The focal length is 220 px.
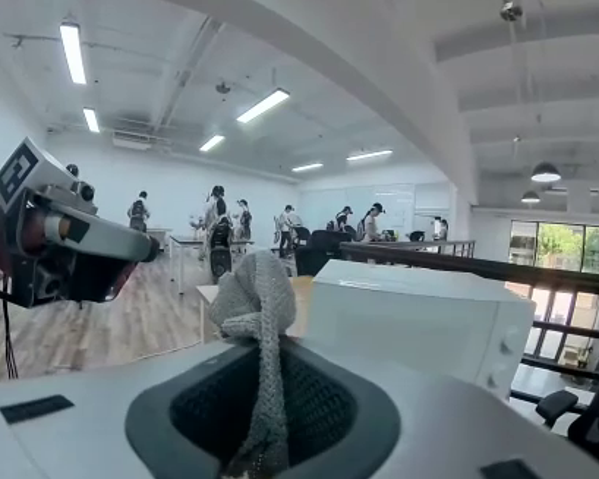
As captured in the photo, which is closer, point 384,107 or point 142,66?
point 384,107

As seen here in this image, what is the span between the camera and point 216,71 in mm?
2961

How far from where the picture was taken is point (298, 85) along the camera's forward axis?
11.519 ft

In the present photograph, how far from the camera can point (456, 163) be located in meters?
3.350

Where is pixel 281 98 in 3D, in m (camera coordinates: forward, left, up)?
(2.740, 0.208, 1.940)

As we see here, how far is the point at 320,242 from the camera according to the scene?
162.8cm

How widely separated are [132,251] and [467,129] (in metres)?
5.949

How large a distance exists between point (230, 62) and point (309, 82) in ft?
4.608

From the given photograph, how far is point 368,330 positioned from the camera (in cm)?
41.1

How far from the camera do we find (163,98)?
131.89 inches

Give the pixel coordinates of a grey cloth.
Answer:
(271,371)

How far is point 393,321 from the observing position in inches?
15.66

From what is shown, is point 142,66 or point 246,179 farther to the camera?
point 246,179

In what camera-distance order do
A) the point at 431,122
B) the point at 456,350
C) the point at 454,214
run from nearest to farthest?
the point at 456,350
the point at 431,122
the point at 454,214

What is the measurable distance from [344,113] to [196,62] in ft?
10.358

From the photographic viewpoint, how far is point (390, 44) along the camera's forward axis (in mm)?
1619

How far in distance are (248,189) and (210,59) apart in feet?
11.533

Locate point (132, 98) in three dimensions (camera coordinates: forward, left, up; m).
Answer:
(3.249, 3.297, 2.837)

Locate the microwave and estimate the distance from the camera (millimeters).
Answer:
(418, 317), 386 millimeters
